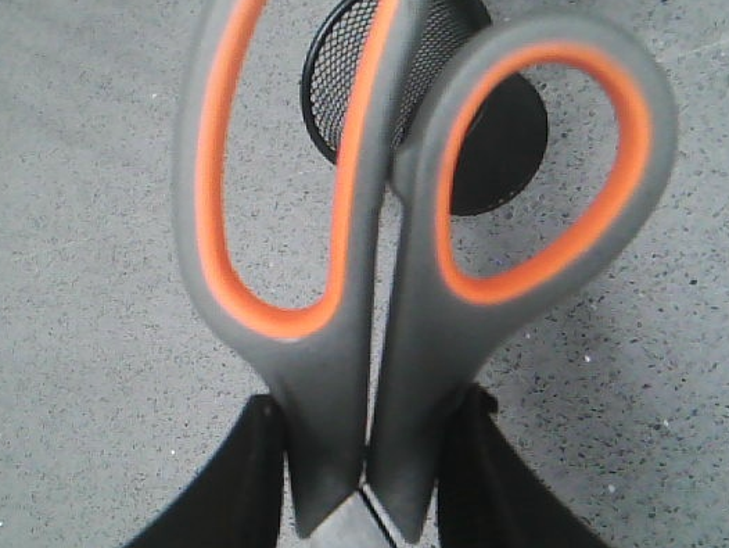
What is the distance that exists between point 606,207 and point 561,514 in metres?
0.050

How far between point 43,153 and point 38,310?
0.400 ft

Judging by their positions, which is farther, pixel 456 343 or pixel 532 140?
pixel 532 140

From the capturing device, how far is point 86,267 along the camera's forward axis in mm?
489

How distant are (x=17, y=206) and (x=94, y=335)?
5.50 inches

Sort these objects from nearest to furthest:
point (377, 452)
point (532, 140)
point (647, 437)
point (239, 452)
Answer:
point (239, 452), point (377, 452), point (647, 437), point (532, 140)

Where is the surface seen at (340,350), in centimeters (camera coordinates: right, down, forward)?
(-0.4, 1.2, 10.7)

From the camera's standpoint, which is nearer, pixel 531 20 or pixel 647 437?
pixel 531 20

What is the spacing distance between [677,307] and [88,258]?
38.3 cm

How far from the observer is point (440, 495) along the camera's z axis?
10.9cm

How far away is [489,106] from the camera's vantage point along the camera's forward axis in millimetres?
309

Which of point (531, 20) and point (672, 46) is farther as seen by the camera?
point (672, 46)

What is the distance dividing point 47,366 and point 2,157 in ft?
0.601

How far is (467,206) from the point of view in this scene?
0.345 m

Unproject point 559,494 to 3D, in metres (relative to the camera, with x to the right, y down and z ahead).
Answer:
(0.089, 0.101, 0.318)

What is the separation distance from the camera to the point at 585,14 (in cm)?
34.2

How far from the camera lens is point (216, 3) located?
0.101 m

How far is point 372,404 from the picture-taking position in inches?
11.06

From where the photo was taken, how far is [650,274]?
0.311 meters

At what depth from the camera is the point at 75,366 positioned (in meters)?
0.480

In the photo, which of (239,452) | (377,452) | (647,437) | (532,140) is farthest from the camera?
(532,140)

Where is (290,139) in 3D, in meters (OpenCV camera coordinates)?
(-0.046, -0.083, 0.420)

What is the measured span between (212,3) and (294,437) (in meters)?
0.068
